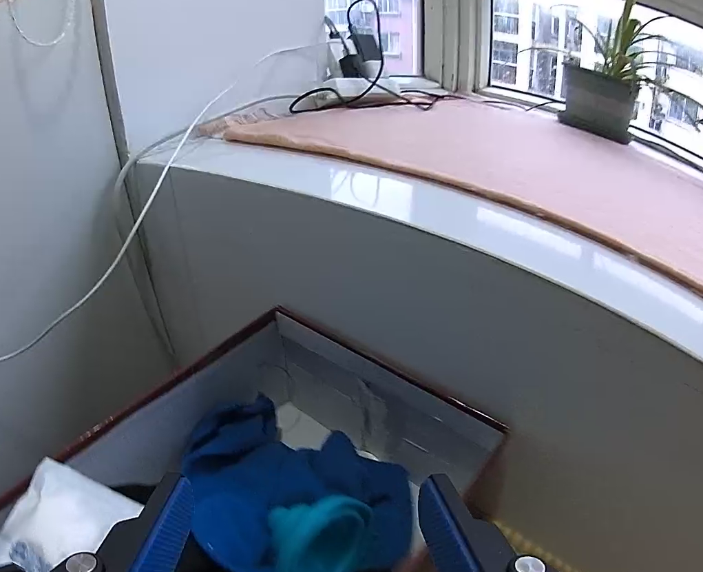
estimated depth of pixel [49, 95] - 27.6 cm
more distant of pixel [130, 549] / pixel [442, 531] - Pixel [442, 531]
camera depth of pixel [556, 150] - 40.4 cm
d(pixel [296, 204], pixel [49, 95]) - 25.6 cm
